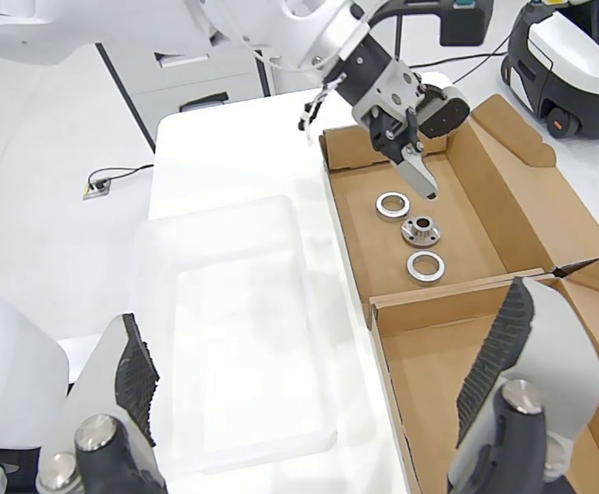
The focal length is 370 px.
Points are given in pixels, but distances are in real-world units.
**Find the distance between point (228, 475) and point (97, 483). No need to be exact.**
Estimated: 0.37 metres.

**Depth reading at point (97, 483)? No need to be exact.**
0.07 metres.

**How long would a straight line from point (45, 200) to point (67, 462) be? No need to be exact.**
Looks like 2.01 metres.

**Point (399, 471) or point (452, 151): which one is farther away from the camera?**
Point (452, 151) is farther.

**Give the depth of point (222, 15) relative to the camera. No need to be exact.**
It's 0.34 metres away.

